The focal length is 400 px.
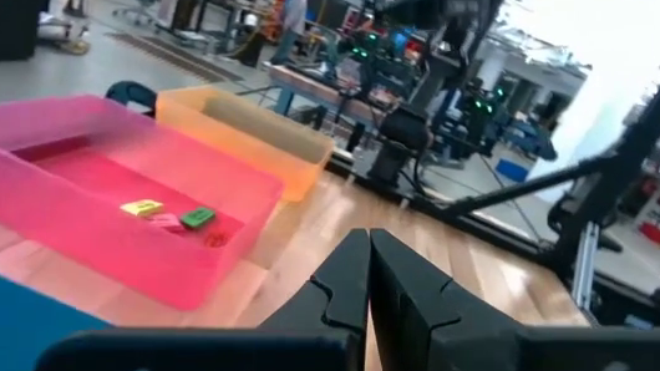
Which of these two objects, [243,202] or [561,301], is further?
[561,301]

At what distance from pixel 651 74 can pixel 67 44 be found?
566.5cm

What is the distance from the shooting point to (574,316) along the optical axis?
604 millimetres

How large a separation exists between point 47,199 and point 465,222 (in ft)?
2.143

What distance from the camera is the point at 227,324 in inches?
13.00

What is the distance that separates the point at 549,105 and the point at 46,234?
16.236ft

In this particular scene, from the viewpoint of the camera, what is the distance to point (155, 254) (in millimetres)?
306

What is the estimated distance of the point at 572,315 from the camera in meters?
0.605

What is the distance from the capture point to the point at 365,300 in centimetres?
6.9

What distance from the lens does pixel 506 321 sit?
0.198ft

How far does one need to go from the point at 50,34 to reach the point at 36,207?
4.316 m

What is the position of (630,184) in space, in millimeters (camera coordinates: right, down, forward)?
(519, -1, 679)

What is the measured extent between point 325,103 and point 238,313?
1564 mm

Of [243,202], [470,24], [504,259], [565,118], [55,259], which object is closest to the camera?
[55,259]

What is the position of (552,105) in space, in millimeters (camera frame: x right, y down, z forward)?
(2468, -891, 4387)

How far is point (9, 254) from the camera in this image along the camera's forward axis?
0.308 meters

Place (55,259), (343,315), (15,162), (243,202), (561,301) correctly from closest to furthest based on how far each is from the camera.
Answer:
1. (343,315)
2. (15,162)
3. (55,259)
4. (243,202)
5. (561,301)

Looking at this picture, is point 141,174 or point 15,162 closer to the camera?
point 15,162

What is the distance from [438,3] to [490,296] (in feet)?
1.373

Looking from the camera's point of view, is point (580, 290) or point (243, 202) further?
point (580, 290)

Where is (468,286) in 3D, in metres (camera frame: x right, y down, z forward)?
(0.193, 0.141, 0.557)

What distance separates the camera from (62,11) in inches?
168.27

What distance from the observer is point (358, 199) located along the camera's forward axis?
695mm
